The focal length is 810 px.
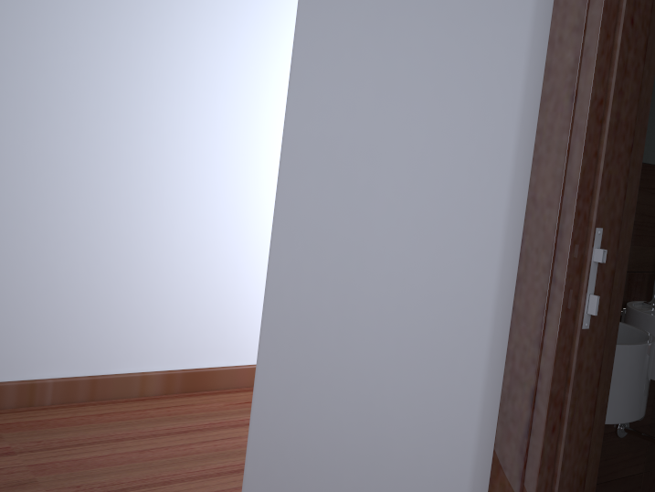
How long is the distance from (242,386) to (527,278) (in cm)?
309

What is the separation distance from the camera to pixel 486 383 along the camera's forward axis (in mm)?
1227

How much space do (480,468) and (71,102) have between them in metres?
2.66

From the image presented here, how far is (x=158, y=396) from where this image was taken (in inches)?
149

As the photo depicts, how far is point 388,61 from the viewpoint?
4.72ft

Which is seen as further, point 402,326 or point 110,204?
point 110,204

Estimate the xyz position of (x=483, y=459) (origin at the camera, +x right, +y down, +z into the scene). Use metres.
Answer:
(0.24, 0.32, 1.23)

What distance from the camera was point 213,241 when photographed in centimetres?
385

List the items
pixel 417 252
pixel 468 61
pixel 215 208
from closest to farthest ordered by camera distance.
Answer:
1. pixel 468 61
2. pixel 417 252
3. pixel 215 208

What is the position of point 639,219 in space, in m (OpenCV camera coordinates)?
(0.91, -0.08, 2.31)

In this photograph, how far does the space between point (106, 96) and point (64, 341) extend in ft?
3.45

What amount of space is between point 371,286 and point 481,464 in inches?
14.9

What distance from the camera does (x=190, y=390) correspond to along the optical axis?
3881 mm

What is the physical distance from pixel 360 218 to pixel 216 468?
1.81 meters

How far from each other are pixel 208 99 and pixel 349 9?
227cm

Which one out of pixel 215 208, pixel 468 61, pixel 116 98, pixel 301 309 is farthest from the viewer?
pixel 215 208

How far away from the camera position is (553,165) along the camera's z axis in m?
1.07

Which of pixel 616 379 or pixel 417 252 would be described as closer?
pixel 417 252

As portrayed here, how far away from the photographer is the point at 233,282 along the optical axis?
3949 millimetres

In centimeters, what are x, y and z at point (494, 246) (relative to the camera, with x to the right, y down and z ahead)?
(25, 0, 122)

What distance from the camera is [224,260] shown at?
3.90 metres

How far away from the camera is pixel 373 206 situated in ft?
4.80

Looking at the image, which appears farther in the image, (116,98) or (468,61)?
(116,98)
